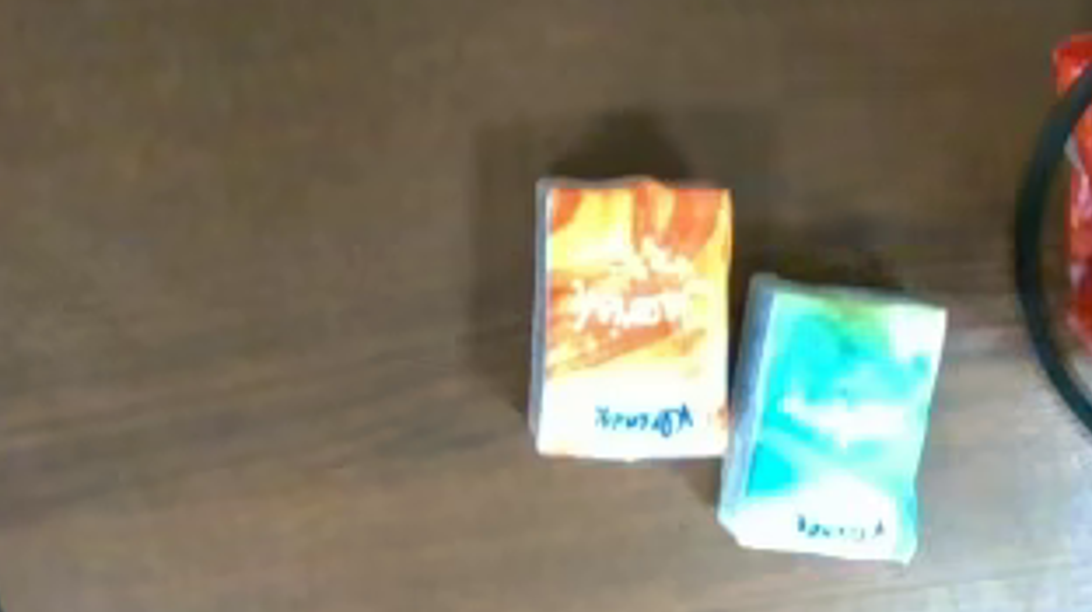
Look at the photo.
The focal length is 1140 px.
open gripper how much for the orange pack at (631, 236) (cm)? 5.1 centimetres
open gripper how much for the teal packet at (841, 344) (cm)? 5.2 centimetres
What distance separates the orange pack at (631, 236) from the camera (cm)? 30.7 centimetres
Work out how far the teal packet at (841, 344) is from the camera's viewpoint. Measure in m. 0.313 metres
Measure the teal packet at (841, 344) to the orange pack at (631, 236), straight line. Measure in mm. 66 millimetres
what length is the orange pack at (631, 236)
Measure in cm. 7.5 centimetres
